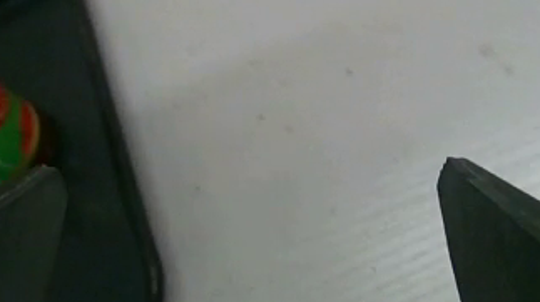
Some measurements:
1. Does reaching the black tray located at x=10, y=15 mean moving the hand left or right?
Left.
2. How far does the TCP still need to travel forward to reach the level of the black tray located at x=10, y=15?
About 195 millimetres.
